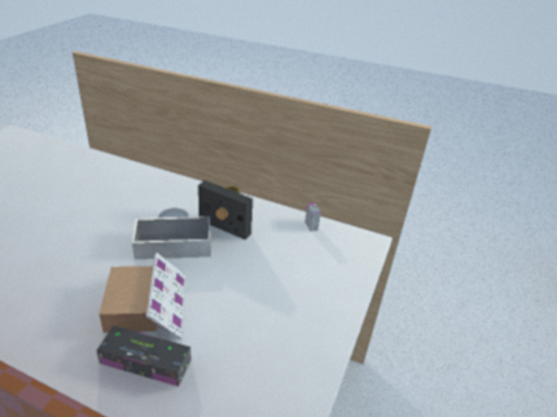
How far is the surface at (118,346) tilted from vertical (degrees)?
Approx. 90 degrees
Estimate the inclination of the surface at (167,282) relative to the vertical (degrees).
Approx. 40 degrees
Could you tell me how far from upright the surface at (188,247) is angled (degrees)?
Approx. 1 degree
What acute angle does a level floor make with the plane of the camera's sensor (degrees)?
Approx. 55 degrees
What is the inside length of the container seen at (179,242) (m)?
Approx. 0.167 meters
